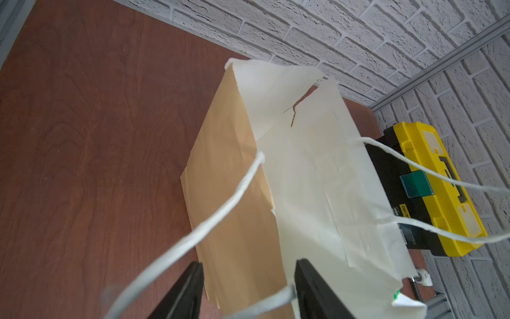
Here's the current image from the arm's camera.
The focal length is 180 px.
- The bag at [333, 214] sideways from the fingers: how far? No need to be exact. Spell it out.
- Ten centimetres right.
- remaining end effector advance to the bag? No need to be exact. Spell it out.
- Ten centimetres.
